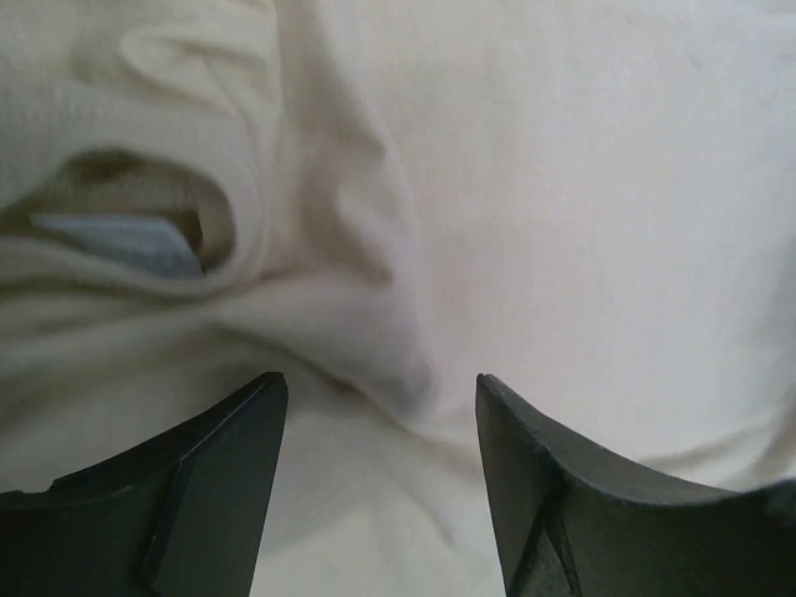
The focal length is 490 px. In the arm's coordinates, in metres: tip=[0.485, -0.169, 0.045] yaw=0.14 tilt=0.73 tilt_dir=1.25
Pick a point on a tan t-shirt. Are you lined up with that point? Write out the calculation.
Tan t-shirt: at (535, 187)
Spot straight below the gripper: (366, 369)
Offset right in the image ≈ 0.071 m
Offset up in the image ≈ 0.061 m
Image right, in the arm's axes = (cos(yaw), sin(yaw)) = (cos(0.14), sin(0.14)) = (0.990, 0.140)
Image up, in the arm's axes = (-sin(yaw), cos(yaw)) = (-0.140, 0.990)
Move = offset right * image right + offset up * image up = 0.071 * (0.990, 0.140) + 0.061 * (-0.140, 0.990) = (0.062, 0.070) m
New position = tip + move = (0.485, -0.169) + (0.062, 0.070) = (0.547, -0.099) m
Distance to move = sqrt(0.062^2 + 0.070^2) = 0.094 m
Lined up (within 0.02 m)? 0.094 >= 0.02, so no
